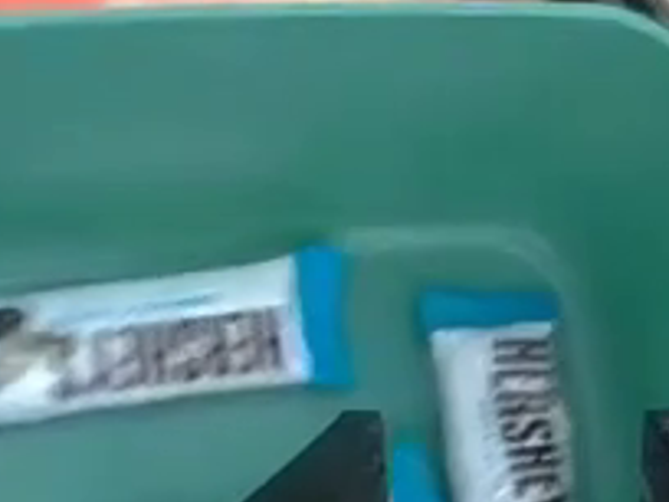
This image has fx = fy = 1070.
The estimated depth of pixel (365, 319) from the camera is 0.256m.
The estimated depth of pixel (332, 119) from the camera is 0.222m.
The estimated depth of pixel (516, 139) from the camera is 0.232m.
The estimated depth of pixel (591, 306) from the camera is 0.256m.
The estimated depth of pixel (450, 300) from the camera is 0.254m.
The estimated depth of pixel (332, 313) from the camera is 0.251m.
